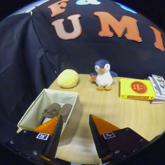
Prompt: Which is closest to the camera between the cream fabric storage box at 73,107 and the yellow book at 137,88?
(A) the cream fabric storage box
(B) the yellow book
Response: (A) the cream fabric storage box

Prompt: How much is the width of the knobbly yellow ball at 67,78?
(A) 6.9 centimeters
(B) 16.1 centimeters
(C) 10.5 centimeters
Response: (B) 16.1 centimeters

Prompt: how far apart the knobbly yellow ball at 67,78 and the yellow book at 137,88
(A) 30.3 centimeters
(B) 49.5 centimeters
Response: (B) 49.5 centimeters

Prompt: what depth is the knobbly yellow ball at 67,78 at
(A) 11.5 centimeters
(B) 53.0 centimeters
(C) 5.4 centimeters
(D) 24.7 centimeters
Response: (B) 53.0 centimeters

